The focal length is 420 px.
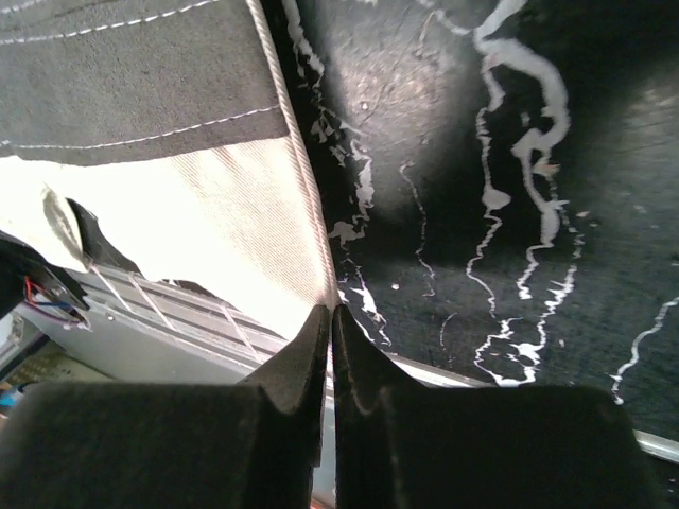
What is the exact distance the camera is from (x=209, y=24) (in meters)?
0.104

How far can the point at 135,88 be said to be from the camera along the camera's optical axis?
0.411ft

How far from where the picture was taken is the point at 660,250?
4.01 inches

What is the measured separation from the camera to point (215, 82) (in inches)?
4.46

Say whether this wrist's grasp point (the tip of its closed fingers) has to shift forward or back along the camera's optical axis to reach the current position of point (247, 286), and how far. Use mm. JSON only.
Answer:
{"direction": "forward", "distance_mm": 33}

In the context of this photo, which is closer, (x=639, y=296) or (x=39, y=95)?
(x=639, y=296)

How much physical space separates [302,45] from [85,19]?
65 millimetres

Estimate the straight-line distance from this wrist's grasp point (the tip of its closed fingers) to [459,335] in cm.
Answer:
5.4

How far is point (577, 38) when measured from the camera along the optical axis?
0.260ft

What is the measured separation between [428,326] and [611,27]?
120 mm

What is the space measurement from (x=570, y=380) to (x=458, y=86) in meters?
0.119

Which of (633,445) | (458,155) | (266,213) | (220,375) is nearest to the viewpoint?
(633,445)

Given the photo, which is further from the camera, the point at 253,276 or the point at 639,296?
the point at 253,276

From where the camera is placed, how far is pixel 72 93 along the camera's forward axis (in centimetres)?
14.0

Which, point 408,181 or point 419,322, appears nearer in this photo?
point 408,181

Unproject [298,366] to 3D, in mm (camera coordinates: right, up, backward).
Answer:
(-9, -23, -89)

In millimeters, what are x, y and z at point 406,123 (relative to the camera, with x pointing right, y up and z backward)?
(18, 36, -109)

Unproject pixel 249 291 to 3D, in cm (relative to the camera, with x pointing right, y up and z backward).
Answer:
(-4.0, -1.4, -18.5)

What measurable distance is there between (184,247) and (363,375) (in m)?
0.131

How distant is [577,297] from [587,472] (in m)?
0.109

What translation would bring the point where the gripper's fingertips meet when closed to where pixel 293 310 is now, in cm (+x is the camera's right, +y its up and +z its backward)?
(-1.7, -0.2, -2.3)

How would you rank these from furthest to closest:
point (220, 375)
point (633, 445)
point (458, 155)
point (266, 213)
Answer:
point (220, 375), point (266, 213), point (458, 155), point (633, 445)

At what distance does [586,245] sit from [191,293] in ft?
0.748

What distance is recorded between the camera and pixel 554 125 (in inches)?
3.64

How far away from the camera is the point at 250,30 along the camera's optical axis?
103 millimetres

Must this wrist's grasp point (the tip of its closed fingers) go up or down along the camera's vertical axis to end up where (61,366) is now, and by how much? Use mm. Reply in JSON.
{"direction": "down", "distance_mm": 170}

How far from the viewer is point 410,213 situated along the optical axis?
0.132 m
